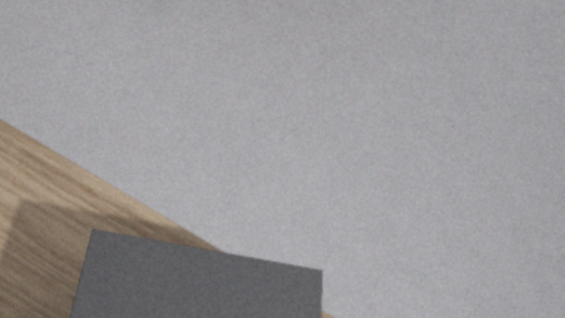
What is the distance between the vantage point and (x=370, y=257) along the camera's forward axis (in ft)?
4.46

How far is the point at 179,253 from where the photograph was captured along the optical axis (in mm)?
319

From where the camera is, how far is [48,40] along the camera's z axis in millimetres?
1462

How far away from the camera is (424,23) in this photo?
74.29 inches

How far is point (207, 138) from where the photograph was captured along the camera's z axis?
4.672ft

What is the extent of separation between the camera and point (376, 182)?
148.9 centimetres

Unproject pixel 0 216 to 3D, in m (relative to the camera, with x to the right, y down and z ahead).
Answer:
(-0.193, 0.039, 0.388)

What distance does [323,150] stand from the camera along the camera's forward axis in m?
1.50

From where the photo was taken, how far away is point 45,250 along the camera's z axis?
0.38 m

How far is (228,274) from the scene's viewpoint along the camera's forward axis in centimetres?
32.0
